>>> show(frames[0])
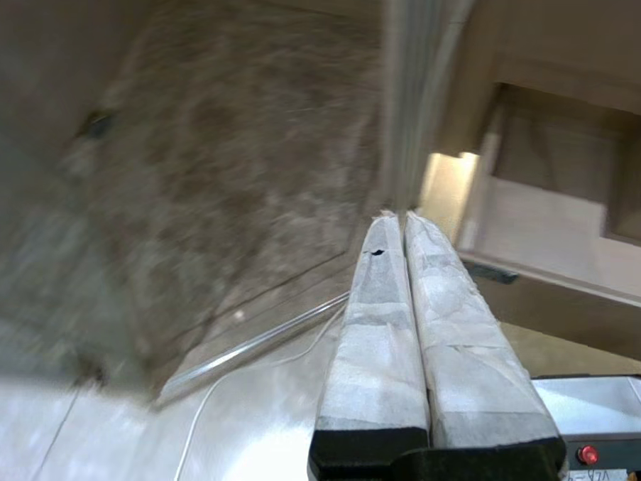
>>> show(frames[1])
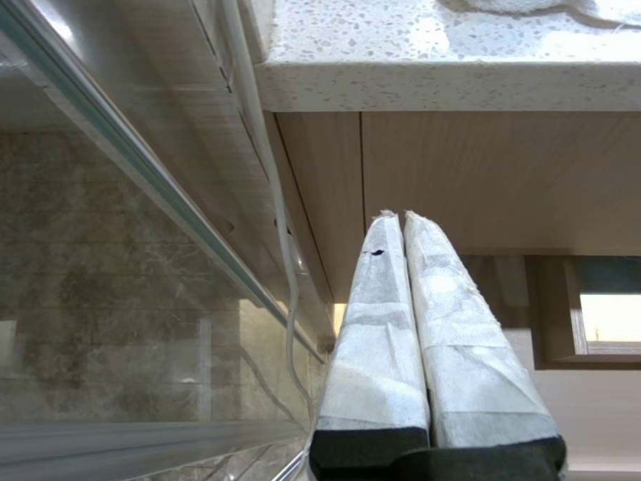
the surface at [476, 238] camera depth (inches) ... 21.5
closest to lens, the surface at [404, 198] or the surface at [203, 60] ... surface at [203, 60]
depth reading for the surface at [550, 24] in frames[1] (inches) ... 9.7
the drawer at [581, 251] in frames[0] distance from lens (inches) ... 31.2
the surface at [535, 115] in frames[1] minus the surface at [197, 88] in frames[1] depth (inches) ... 2.9
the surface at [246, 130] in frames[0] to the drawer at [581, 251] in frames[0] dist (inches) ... 33.2
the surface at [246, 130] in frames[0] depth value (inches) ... 48.5
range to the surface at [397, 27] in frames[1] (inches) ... 10.0
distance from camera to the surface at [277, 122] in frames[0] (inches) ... 48.9
